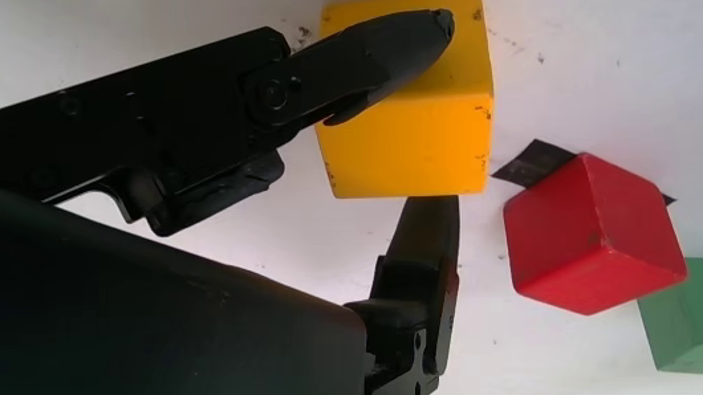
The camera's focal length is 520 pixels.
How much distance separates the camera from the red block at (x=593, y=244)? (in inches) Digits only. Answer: 8
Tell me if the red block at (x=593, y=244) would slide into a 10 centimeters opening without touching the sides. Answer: yes
